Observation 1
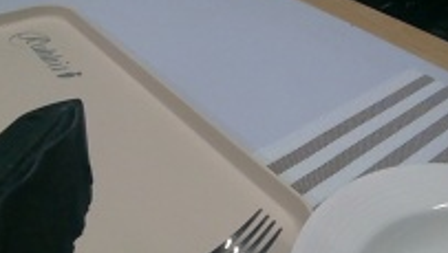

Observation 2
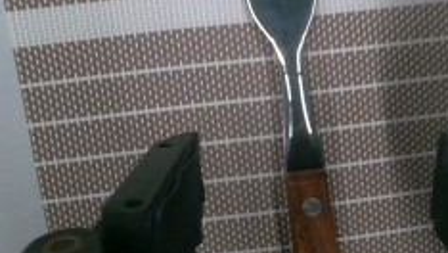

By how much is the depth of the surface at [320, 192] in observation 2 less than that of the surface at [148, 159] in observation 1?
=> 0.19 meters.
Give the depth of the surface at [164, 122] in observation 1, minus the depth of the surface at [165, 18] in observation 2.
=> 0.22 meters.
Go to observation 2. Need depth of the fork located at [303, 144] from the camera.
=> About 0.14 meters.
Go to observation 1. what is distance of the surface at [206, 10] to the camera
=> About 0.53 meters.
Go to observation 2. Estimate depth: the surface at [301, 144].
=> About 0.14 meters.
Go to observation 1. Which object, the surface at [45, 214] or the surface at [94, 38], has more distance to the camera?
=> The surface at [94, 38].
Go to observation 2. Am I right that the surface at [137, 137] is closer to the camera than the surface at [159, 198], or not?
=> No.
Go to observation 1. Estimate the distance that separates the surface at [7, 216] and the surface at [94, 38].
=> About 0.41 meters.
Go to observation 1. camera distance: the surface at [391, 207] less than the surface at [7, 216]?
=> No.
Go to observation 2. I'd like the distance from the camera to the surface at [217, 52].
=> About 0.14 meters.
